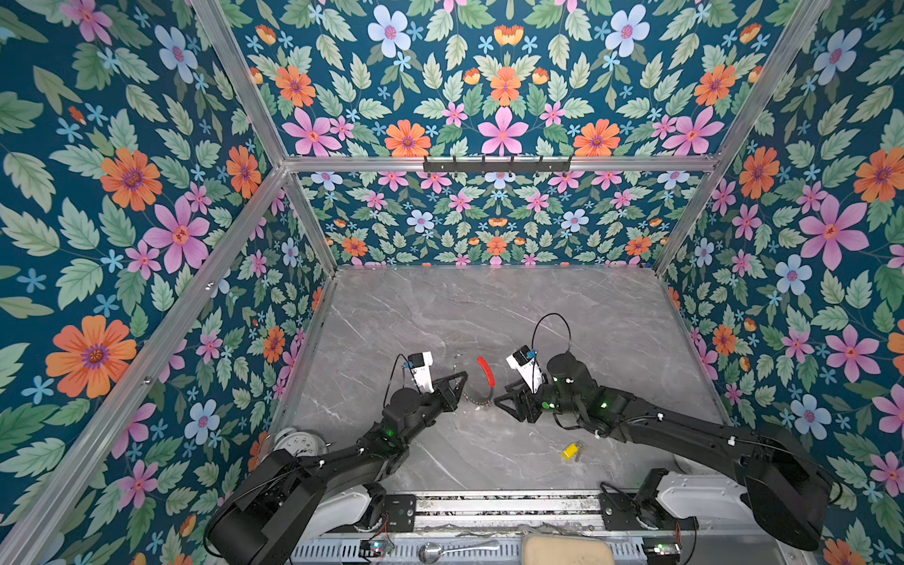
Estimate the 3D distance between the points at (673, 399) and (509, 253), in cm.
67.4
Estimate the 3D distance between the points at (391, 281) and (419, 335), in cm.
26.5
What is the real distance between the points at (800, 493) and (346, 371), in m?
0.943
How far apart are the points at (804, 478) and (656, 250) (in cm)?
89.6
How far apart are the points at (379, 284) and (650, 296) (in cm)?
92.2
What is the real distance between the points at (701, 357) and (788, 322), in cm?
31.2
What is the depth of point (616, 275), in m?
1.216
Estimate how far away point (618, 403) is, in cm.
60.2
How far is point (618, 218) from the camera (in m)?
1.114
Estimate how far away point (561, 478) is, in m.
0.807
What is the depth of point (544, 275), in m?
1.217
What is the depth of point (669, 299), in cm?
120.2
